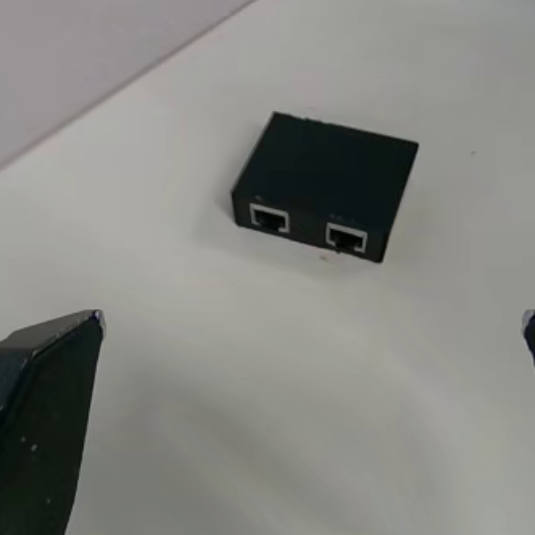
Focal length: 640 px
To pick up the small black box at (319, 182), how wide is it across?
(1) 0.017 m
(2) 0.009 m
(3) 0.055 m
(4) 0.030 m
(3)

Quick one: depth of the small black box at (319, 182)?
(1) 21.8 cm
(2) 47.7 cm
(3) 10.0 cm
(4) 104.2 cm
(1)

